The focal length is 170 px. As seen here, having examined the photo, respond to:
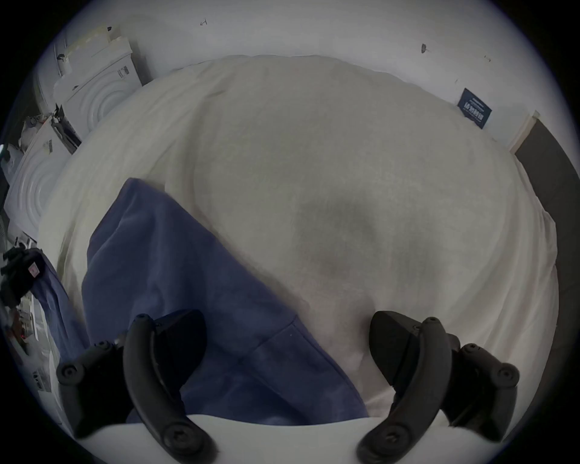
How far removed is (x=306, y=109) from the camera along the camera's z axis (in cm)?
15.8

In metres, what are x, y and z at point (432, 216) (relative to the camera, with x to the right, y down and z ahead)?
(0.117, -0.013, 0.109)

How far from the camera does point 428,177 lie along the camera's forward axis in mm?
119

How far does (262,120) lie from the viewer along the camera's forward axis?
0.485 ft

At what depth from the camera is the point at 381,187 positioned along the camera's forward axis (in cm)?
11.9

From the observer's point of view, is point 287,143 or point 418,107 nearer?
point 287,143

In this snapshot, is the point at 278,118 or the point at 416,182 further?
the point at 278,118

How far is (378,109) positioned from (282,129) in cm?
14.7

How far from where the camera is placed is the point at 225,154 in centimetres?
13.5

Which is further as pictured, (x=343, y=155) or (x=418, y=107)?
(x=418, y=107)

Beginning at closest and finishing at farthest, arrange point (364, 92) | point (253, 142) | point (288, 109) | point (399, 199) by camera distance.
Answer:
1. point (399, 199)
2. point (253, 142)
3. point (288, 109)
4. point (364, 92)

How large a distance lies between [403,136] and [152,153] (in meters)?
0.286

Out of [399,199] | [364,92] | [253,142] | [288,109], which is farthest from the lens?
[364,92]

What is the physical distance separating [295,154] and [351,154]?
4.6cm

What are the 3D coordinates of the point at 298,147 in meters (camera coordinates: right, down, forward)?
(0.007, -0.071, 0.133)

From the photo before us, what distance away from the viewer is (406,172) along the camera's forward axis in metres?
0.121

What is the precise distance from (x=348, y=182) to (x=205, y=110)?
0.199 meters

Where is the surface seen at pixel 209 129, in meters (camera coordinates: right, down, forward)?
(-0.084, -0.108, 0.146)

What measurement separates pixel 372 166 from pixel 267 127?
102mm

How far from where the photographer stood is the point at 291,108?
0.159 m

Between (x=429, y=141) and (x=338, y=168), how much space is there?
0.150 metres

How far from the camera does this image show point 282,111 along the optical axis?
0.155 meters

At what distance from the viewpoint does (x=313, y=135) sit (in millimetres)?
137
